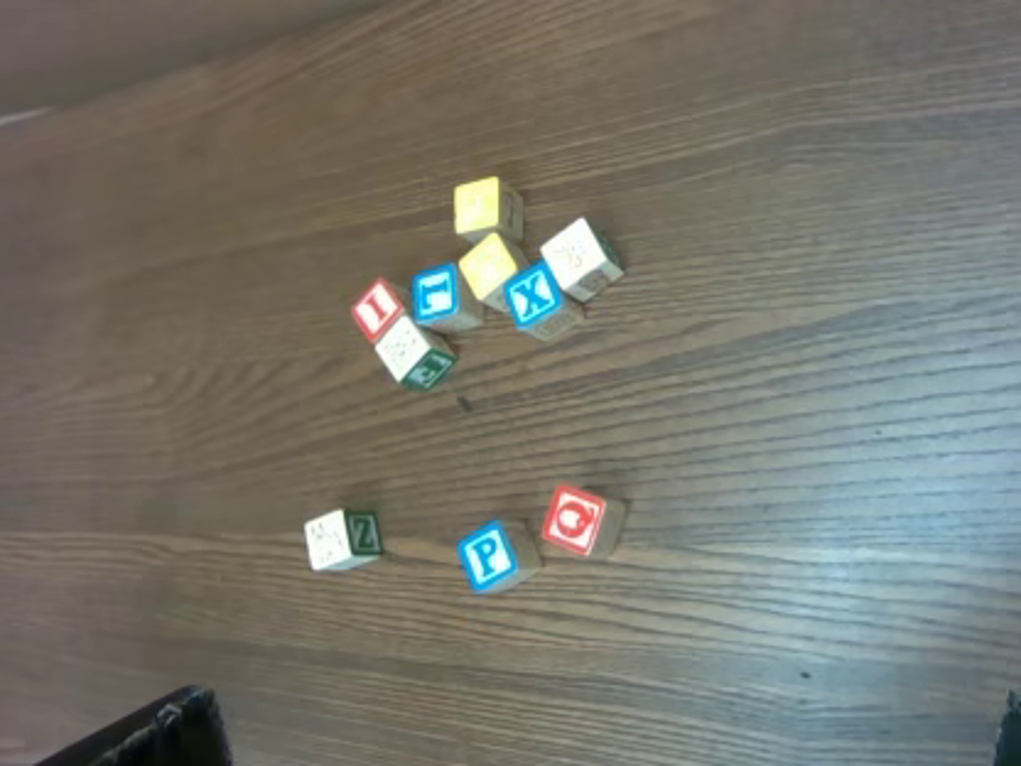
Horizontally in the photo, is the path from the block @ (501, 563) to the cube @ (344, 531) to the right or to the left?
left

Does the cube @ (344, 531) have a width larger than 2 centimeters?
yes

